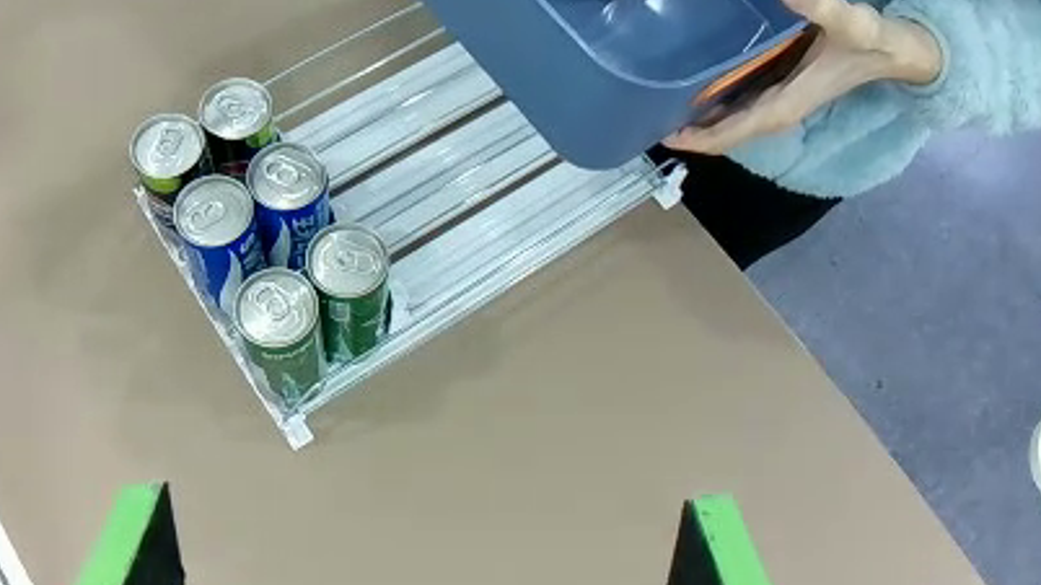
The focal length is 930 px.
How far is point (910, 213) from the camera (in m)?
1.82
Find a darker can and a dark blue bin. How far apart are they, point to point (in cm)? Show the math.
Darker can: at (236, 112), depth ~ 63.6 cm
Dark blue bin: at (604, 73), depth ~ 42.9 cm
Difference across the image ~ 21.3 cm
Depth difference = 63.6 - 42.9 = 20.7 cm
Distance = sqrt(difference across the image**2 + depth difference**2) = sqrt(21.3**2 + 20.7**2) = 29.7 cm
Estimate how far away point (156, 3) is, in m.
0.83
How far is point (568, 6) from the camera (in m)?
0.53
